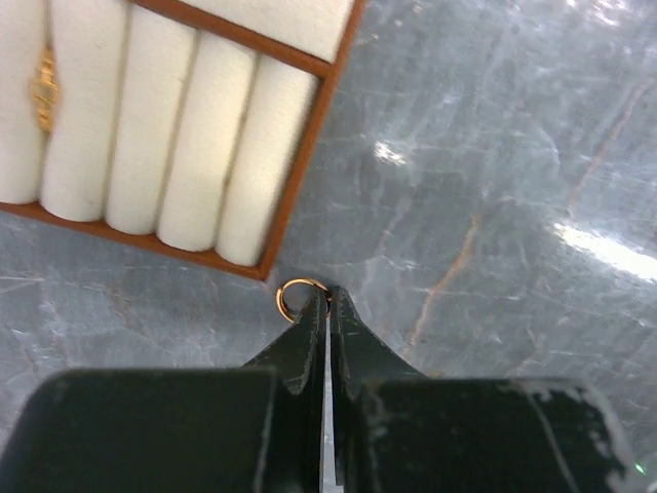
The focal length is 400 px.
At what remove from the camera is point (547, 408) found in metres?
0.033

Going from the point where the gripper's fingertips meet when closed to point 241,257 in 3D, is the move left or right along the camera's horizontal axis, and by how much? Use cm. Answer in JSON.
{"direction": "left", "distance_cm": 2.5}

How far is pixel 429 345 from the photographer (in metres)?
0.167

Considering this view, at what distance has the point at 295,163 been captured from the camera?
104 mm

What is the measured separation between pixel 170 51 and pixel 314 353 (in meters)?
0.075

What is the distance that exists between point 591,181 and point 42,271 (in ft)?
0.631

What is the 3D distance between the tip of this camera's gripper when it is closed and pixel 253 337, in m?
0.036

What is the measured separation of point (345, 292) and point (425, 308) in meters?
0.038

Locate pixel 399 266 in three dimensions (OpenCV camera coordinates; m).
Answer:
(0.024, 0.007, 0.148)

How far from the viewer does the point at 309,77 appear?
0.094 m

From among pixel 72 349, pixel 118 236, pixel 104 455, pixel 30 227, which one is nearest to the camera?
pixel 104 455

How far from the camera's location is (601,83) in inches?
4.72

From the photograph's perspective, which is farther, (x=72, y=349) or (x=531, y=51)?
(x=72, y=349)

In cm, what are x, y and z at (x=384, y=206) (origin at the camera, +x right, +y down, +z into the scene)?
(1.7, -1.4, 13.6)

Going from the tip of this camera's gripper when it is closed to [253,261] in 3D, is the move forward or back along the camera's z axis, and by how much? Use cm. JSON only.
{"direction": "back", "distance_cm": 3.1}

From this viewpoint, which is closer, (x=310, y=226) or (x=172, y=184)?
(x=172, y=184)

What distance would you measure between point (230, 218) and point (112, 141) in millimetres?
35

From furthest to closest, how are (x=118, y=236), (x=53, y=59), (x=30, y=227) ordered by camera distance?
(x=30, y=227) → (x=118, y=236) → (x=53, y=59)

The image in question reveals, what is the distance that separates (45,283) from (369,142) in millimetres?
124

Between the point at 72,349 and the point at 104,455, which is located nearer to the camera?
the point at 104,455

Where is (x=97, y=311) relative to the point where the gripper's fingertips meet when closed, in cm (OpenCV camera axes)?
(-8.7, 0.5, 0.0)

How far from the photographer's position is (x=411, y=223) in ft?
0.457

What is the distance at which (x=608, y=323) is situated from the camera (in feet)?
0.548

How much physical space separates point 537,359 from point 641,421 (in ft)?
0.261

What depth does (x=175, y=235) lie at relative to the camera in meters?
0.112

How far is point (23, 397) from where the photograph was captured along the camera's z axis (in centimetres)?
16.9

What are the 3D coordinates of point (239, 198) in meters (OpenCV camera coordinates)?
(-0.026, -0.013, 0.109)
